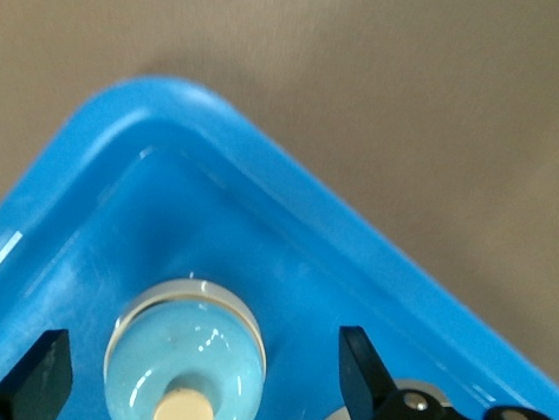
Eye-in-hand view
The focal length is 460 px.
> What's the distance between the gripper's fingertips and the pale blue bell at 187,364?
Close to 1.1 cm.
